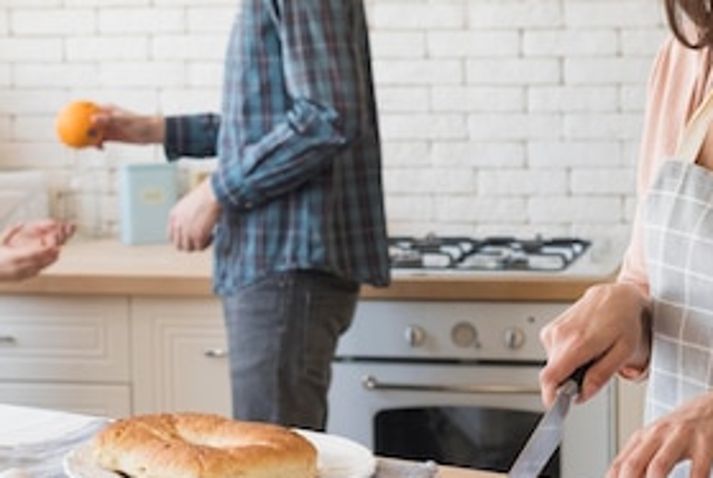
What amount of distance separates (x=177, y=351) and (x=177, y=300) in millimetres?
113

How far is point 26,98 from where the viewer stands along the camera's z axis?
4909 millimetres

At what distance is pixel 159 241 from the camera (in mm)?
4651

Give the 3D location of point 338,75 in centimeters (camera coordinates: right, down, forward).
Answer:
(-3, -31, 356)

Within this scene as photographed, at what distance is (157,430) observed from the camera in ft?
6.83

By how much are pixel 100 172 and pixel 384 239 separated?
52.5 inches

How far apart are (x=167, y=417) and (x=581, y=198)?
8.64 feet

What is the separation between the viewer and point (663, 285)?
2.15m

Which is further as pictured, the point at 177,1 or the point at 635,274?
the point at 177,1

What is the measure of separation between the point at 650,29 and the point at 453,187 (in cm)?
62

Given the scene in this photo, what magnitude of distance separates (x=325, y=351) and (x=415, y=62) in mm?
1194

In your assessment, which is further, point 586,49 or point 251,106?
point 586,49

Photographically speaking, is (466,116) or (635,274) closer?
(635,274)

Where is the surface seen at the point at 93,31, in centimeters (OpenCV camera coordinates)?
(-68, -53, 486)

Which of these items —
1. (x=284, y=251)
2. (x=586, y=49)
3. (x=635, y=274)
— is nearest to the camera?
(x=635, y=274)

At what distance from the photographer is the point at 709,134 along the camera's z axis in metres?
2.19

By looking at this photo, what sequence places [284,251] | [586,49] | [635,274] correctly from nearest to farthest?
[635,274]
[284,251]
[586,49]

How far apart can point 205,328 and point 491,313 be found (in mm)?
639

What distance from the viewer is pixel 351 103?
141 inches

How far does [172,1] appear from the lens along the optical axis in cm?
481

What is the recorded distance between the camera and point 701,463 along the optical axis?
1.76 m

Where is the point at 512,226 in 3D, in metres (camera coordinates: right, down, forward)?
(0.38, -0.03, 4.68)

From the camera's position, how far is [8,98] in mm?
4920
